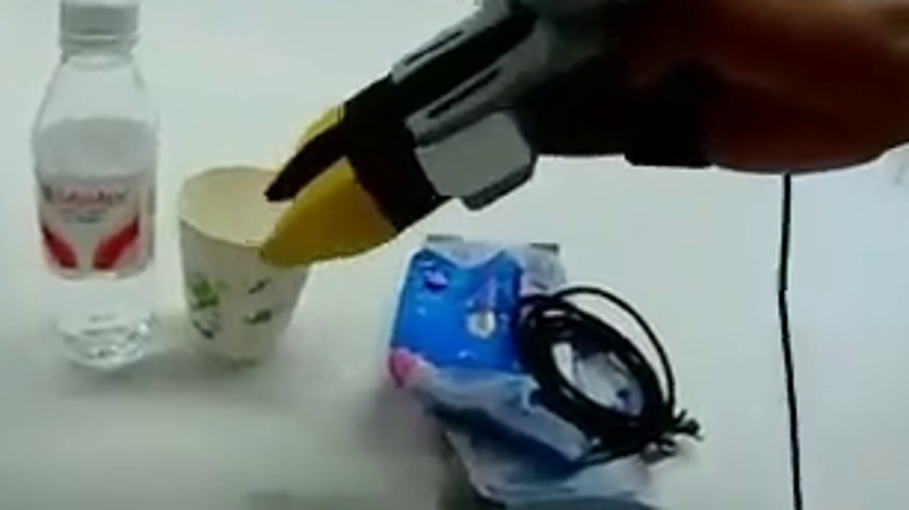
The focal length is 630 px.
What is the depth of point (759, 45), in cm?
15.5
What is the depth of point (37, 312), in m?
0.293
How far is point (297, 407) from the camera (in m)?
0.295
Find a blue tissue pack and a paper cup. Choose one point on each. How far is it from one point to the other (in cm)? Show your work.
Blue tissue pack: at (522, 455), depth ≈ 28.8 cm
Paper cup: at (241, 297), depth ≈ 27.4 cm
Difference across the image ≈ 14.9 cm
Depth difference = 28.8 - 27.4 = 1.4 cm
Straight-line distance = √(difference across the image² + depth difference²) = √(14.9² + 1.4²) = 15.0 cm
